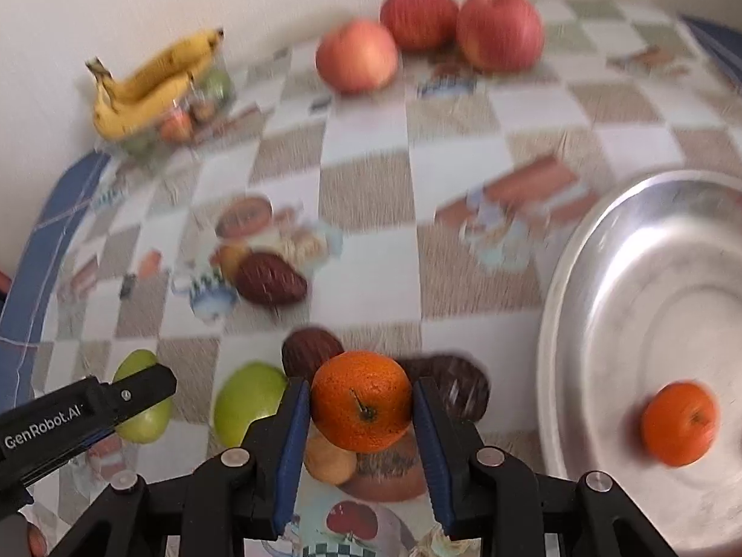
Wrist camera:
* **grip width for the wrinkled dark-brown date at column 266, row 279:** 30 millimetres.
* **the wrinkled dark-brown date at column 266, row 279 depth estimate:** 206 millimetres.
